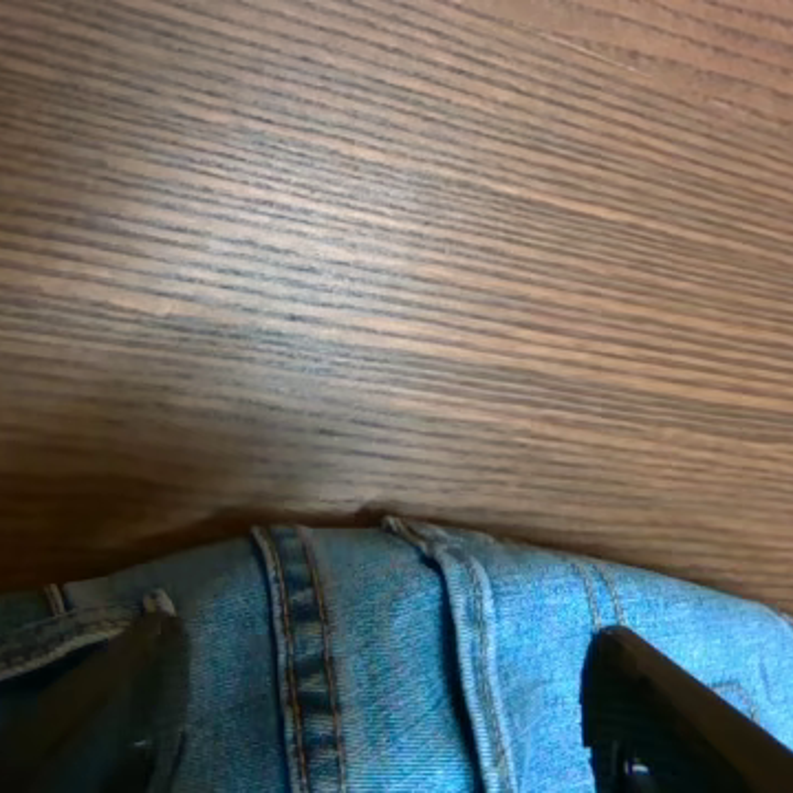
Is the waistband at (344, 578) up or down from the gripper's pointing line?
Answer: down
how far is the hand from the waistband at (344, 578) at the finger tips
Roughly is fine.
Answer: 5 centimetres
